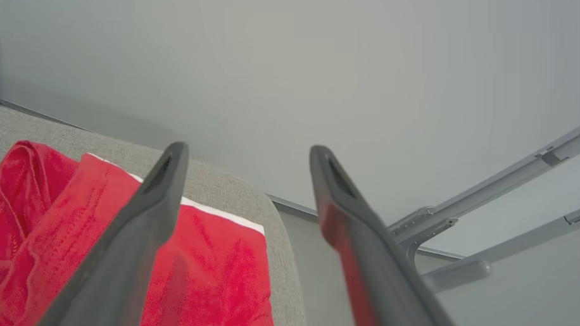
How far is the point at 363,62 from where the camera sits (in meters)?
0.533

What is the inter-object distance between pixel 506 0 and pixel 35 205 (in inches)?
24.49

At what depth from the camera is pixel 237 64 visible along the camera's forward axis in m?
0.501

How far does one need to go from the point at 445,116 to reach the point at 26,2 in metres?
0.724

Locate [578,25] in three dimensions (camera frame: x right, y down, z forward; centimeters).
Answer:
(44.6, -21.2, 49.7)

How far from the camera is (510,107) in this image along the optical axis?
622 mm

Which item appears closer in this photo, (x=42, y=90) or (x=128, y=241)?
(x=128, y=241)

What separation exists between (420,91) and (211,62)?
0.380 m

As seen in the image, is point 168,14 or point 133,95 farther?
point 133,95

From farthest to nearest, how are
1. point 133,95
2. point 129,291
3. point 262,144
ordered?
point 262,144 → point 133,95 → point 129,291

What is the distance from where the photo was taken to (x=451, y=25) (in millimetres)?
496

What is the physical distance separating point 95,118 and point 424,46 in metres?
0.600

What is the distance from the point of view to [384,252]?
0.072 m

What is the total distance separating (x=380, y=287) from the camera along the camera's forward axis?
6.7cm

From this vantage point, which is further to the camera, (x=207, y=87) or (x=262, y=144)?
(x=262, y=144)

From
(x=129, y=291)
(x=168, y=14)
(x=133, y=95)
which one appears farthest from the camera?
(x=133, y=95)

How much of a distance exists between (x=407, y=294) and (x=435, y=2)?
0.518 meters

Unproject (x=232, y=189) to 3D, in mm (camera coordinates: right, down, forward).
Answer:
(-59, 27, 316)

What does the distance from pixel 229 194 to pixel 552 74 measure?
1.974ft

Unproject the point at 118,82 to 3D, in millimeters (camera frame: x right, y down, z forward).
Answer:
(-294, -138, 491)

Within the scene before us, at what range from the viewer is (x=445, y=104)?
608 mm

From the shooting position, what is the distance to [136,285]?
0.064 metres

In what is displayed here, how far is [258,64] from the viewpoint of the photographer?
50.8 centimetres
